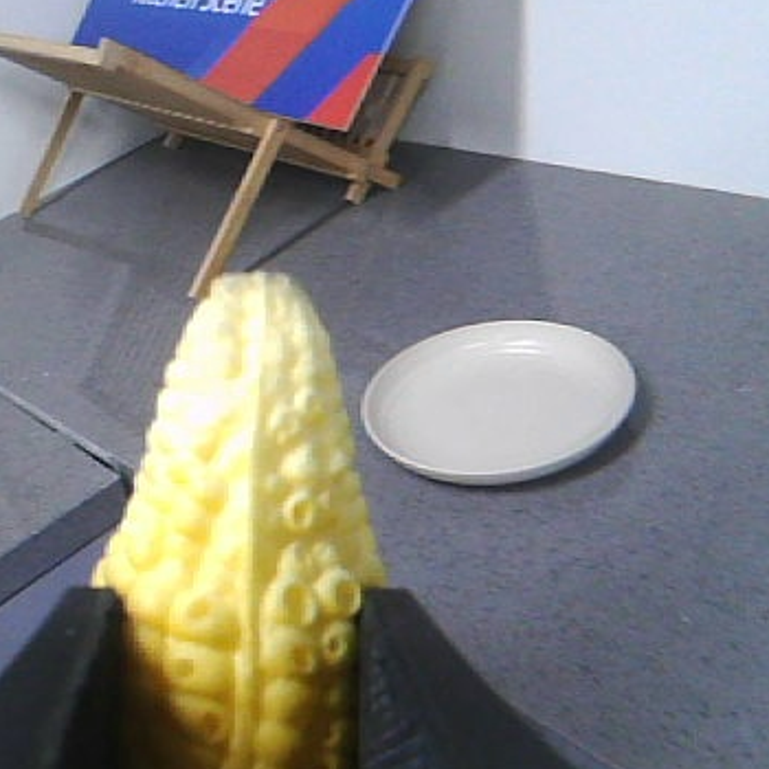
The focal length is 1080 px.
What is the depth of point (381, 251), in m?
1.114
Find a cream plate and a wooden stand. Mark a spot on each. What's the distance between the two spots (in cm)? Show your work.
Cream plate: pixel (493, 403), depth ≈ 84.8 cm
Wooden stand: pixel (117, 73), depth ≈ 103.0 cm
Offset across the image ≈ 44.2 cm
Depth offset = 103.0 - 84.8 = 18.2 cm
Straight-line distance = √(offset across the image² + depth offset²) = √(44.2² + 18.2²) = 47.8 cm
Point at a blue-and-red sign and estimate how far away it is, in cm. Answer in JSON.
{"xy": [277, 3], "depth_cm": 112.5}
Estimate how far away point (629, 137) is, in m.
1.100
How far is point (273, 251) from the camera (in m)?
1.172
